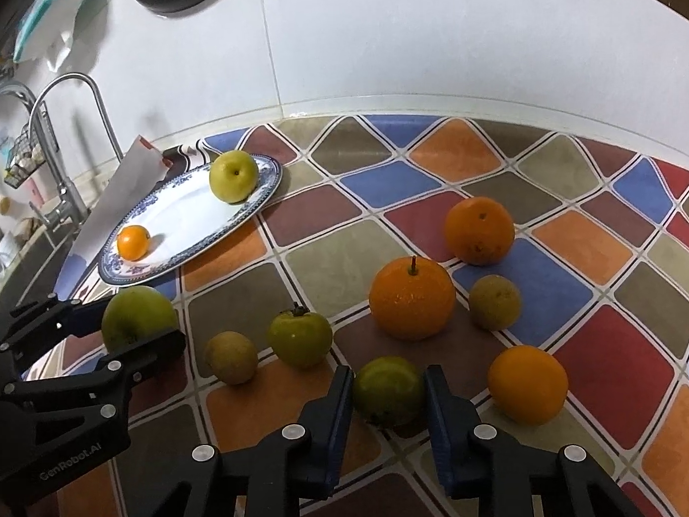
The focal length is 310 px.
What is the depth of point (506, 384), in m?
0.11
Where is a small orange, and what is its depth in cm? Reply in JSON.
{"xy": [478, 228], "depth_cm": 16.2}
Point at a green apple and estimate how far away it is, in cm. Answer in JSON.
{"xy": [233, 173], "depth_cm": 23.1}
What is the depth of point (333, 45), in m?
0.24
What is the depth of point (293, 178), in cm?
28.2
